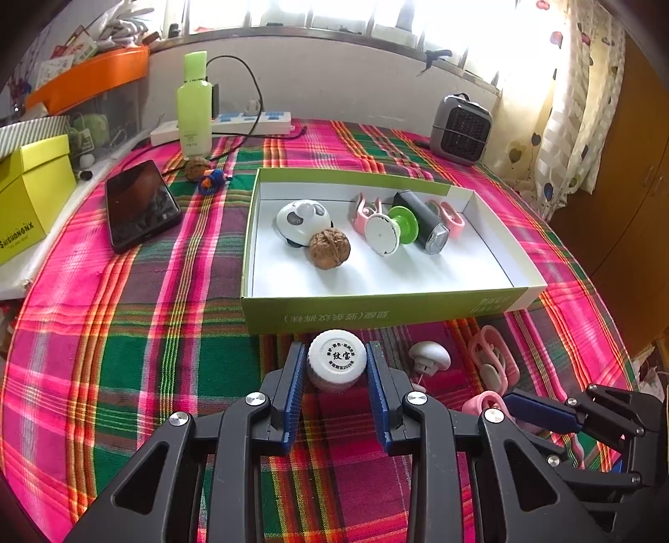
Q1. Sweeping a ruler's edge top-to-bottom across the picture, which object does it meet first, the small white bottle seen at (337, 360) or the black cylinder seen at (422, 224)?
A1. The black cylinder.

Q2. Split the photo with one vertical cut so the black cylinder seen at (422, 224) and the panda-patterned toy land in different parts: is the panda-patterned toy in the right or left part?
A2. Left.

Q3. If the walnut gets picked up only if it is not farther from the camera than the small white bottle seen at (337, 360), does the walnut get picked up?
A3. No.

Q4. If the gripper always grabs whichever remaining object is closest to the camera, would it grab the walnut later than the small white bottle seen at (337, 360)?
A4. Yes.

Q5. Seen from the camera, does reaching the black cylinder seen at (422, 224) from its right put the hand between the panda-patterned toy and the black cylinder seen at (422, 224)?
A5. No.

